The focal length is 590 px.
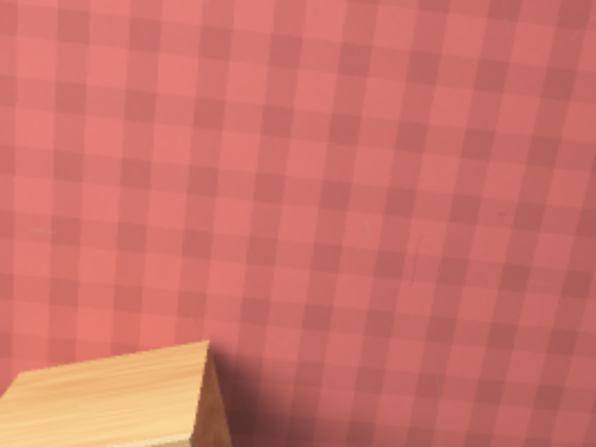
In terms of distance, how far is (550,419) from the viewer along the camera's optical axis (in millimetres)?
241

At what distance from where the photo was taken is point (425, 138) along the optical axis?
20.8cm

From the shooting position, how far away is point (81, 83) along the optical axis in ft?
0.64

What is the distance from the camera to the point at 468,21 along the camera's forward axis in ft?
0.65

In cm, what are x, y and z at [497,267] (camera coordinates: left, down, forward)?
(-7.2, 1.6, 22.3)

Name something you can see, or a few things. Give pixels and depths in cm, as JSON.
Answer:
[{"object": "block", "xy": [98, 430], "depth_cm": 17.4}]

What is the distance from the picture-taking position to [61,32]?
19.0 centimetres

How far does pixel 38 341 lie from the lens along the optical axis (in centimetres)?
21.8

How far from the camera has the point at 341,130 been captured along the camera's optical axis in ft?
0.67

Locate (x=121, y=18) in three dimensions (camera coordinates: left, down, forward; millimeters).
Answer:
(59, -68, 191)

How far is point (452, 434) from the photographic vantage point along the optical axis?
240 millimetres
